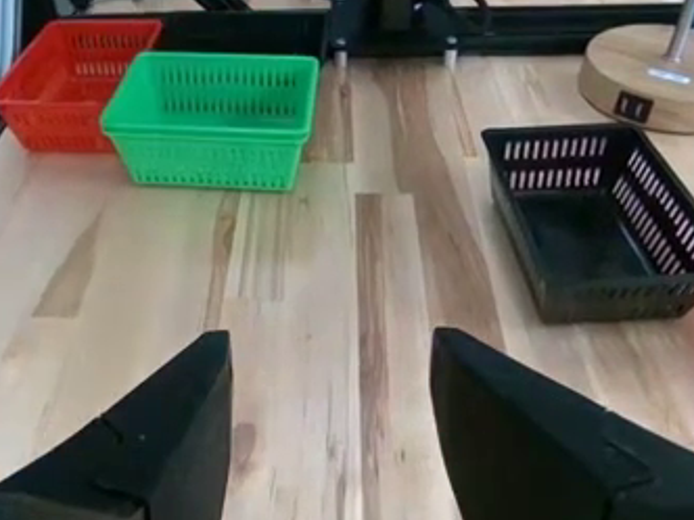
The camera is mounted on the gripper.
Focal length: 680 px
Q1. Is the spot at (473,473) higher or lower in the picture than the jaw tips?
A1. lower

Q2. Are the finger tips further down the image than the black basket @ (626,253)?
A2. yes

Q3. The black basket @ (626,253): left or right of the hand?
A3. right

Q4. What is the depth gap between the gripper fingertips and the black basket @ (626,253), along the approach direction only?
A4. 327 millimetres

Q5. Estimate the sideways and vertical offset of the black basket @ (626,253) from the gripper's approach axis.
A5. 225 millimetres to the right, then 111 millimetres down

